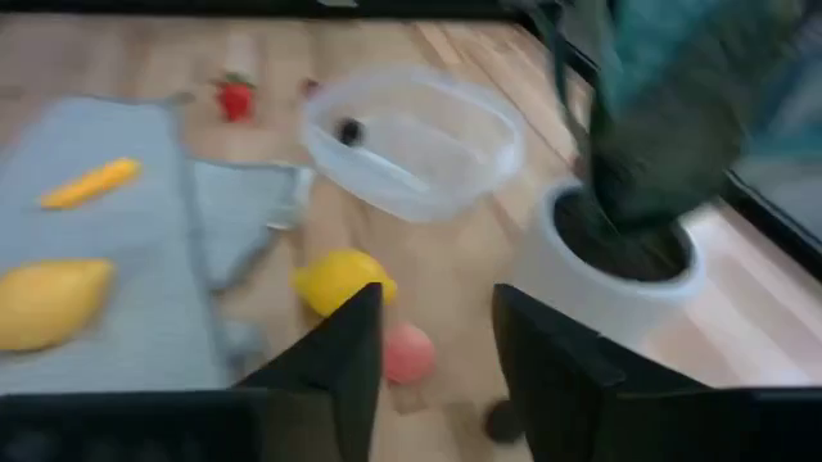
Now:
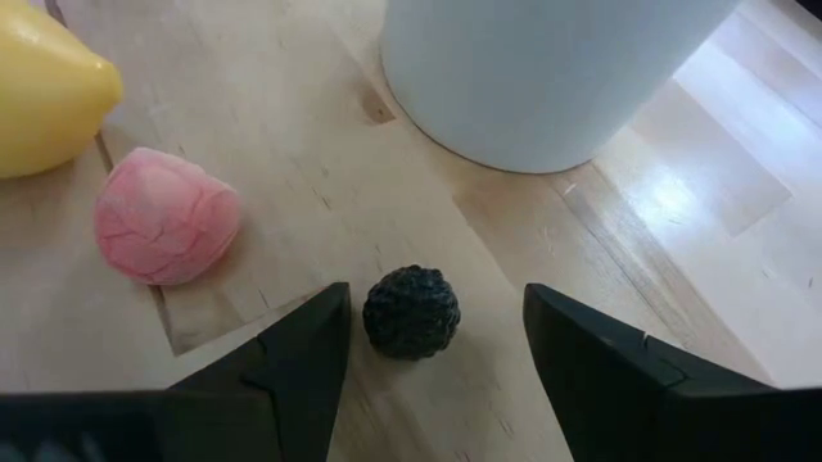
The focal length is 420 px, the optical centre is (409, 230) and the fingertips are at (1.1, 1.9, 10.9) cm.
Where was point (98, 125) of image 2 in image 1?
[386, 303]
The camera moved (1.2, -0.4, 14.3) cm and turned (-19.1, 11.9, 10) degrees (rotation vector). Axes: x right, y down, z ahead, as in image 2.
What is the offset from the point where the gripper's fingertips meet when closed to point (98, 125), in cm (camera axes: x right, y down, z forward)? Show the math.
Same point in image 1: (386, 303)
Lens distortion: small
Corrected for the turn = (386, 303) rotated by (19.1, -11.9, -10) degrees = (297, 173)
Shift in x = 297 - 98 = 199 px
Pixels from centre = 297 - 409 = -112 px
Depth = (focal length × move right - pixels from centre × move ahead) / shift = (420 × 1.2 - (-112) × 14.3) / 199 = (504 - (-1601.6)) / 199 = 2105.6 / 199 = 10.6 cm
Right of the camera ≈ -8.0 cm
Down from the camera ≈ -2.7 cm
Offset = (right, down, depth) - fingertips = (-8.0, -2.7, 10.6) - (1.1, 1.9, 10.9) = (-9.1, -4.6, -0.3) cm
Between the fingers? no
